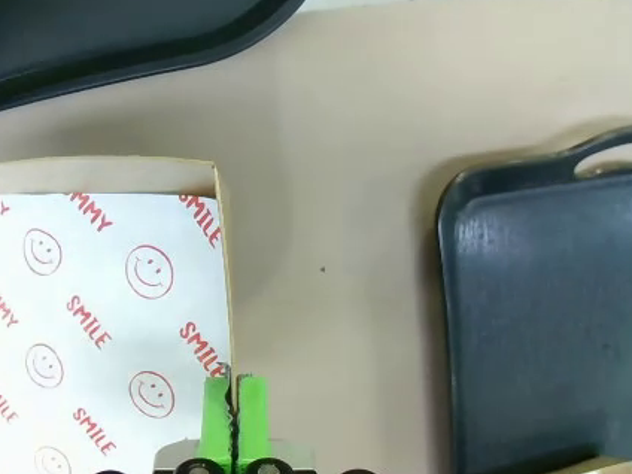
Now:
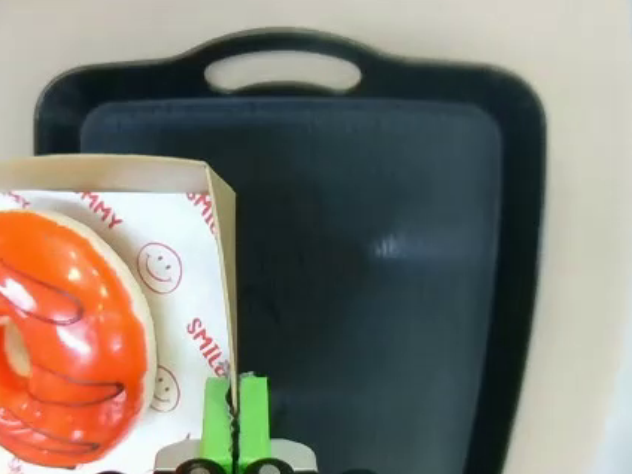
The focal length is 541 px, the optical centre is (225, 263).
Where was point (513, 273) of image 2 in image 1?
out of view
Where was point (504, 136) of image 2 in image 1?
out of view
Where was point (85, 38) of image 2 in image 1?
[436, 129]
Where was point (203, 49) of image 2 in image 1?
[583, 148]
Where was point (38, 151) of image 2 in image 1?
[443, 264]
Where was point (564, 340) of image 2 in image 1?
out of view
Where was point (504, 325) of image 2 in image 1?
out of view
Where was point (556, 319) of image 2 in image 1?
out of view
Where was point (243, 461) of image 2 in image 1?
on the gripper
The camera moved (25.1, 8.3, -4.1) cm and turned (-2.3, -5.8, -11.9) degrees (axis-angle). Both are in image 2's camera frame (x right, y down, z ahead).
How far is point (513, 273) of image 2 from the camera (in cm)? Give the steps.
Match in image 1: out of view, so can't triangulate
Estimated depth ≈ 27.3 cm
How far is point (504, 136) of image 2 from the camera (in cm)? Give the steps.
Match in image 1: out of view, so can't triangulate
Estimated depth ≈ 26.9 cm
